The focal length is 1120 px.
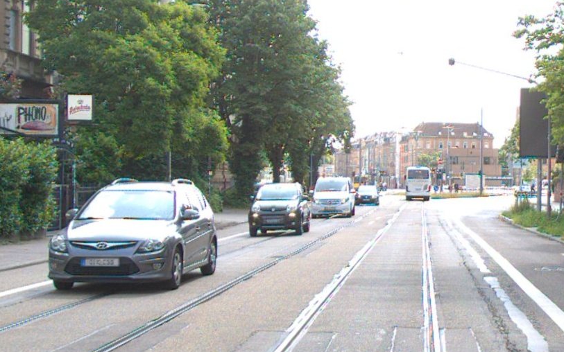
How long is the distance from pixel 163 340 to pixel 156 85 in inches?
1183

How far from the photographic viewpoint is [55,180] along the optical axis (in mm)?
32406

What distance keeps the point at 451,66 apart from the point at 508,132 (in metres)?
14.2

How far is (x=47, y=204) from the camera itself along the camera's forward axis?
33.0 m

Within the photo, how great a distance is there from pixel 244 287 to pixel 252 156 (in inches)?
2172

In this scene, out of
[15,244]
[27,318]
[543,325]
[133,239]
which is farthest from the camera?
[15,244]

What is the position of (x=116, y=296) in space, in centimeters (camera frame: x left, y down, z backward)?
(222, 156, -1568)

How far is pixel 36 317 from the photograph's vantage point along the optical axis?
43.3ft

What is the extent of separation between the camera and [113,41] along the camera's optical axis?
4221 cm

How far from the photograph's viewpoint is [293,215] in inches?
1387

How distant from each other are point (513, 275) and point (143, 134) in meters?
23.5

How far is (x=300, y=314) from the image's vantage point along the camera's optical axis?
1328cm

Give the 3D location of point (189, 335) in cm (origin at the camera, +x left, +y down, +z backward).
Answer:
(91, 152, -1138)

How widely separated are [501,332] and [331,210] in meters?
42.3

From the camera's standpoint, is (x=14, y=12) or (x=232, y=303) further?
(x=14, y=12)

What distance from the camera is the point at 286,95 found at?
70.0 meters

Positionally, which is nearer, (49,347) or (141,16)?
(49,347)

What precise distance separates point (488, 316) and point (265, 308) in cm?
276

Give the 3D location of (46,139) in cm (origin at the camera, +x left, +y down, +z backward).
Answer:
(721, -109, -3623)

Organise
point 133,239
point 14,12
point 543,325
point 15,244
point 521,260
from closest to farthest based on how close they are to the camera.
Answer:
point 543,325 < point 133,239 < point 521,260 < point 15,244 < point 14,12

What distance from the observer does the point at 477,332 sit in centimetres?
1152

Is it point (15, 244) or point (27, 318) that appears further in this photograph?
point (15, 244)

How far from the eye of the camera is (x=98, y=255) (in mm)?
16293
